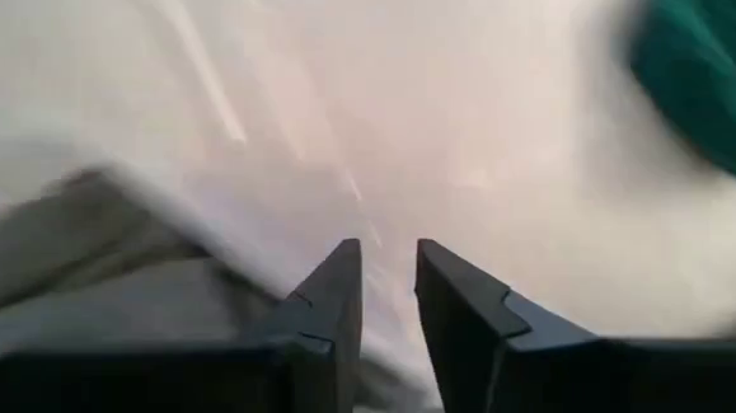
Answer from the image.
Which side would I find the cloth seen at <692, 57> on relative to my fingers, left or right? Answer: Confirmed: right.
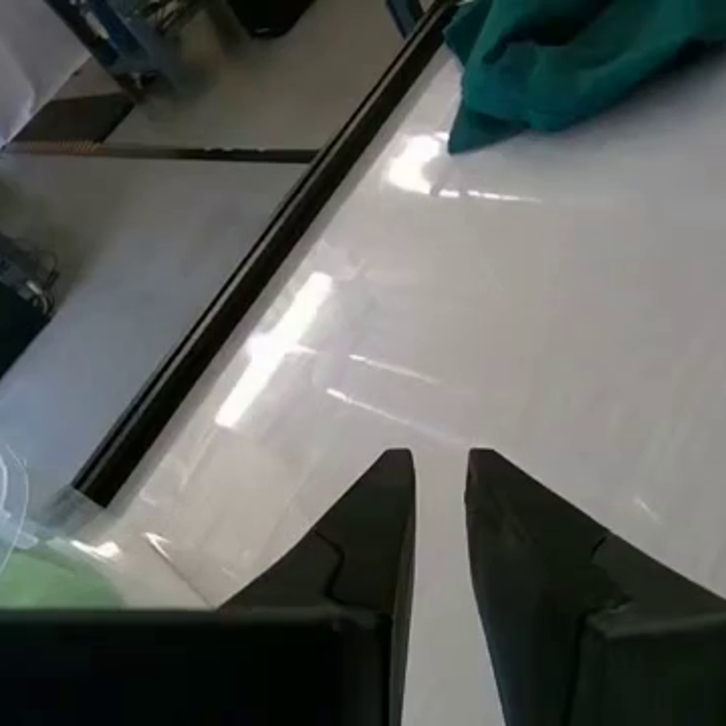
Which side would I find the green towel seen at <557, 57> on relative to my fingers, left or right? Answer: Confirmed: right.
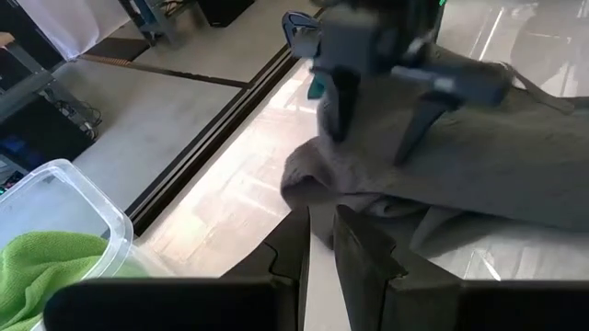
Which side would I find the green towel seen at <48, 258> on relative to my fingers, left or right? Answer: Confirmed: left.
